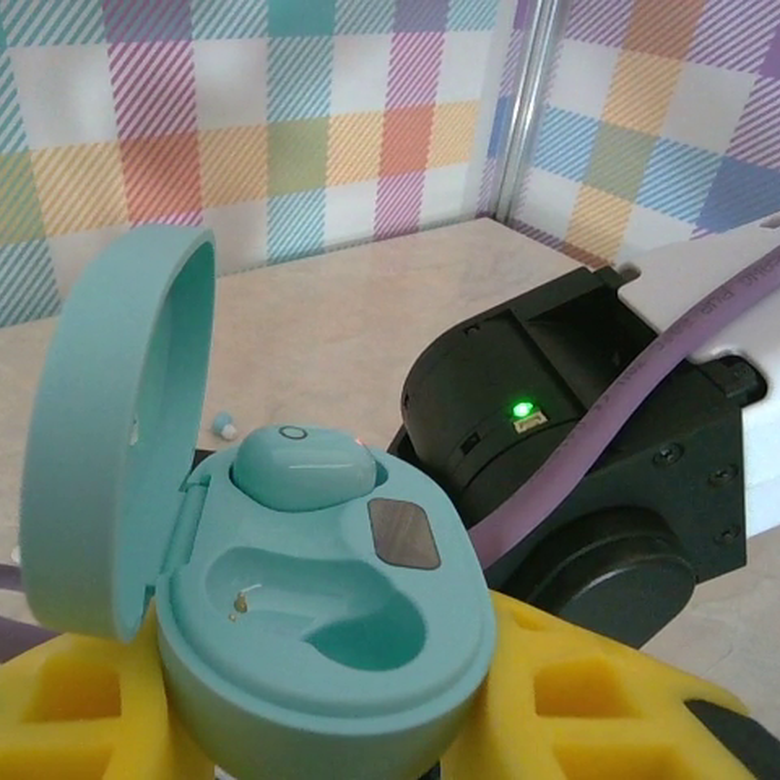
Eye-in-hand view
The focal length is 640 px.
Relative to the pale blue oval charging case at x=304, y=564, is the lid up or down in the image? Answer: up
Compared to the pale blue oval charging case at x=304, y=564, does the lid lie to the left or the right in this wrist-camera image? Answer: left
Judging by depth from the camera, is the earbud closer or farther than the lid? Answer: farther
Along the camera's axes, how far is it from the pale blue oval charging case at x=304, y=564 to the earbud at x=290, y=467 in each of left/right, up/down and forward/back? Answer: 0.2 cm left, 1.1 cm up, 1.0 cm forward
